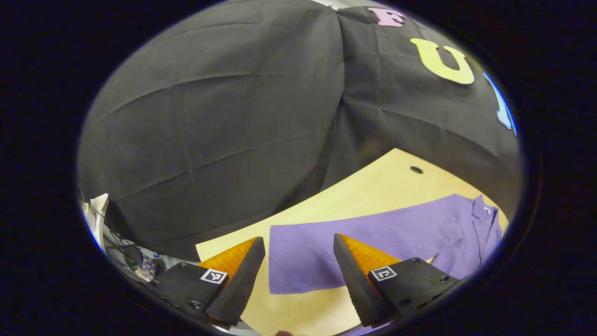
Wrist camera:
Query: Who's closer to the camera, pixel (406,178) or pixel (387,102)?
Result: Pixel (406,178).
Query: Report the point-to-point distance between pixel (409,242) and pixel (310,247). (Unit: cm) No need to be exact.
Result: 20 centimetres.
Query: i need the depth for pixel (274,247)
(Unit: cm) No need to be exact.
Result: 23 centimetres.
Query: What distance separates pixel (197,267) from pixel (387,102) (cm)? No need to be exact.
Result: 93 centimetres.
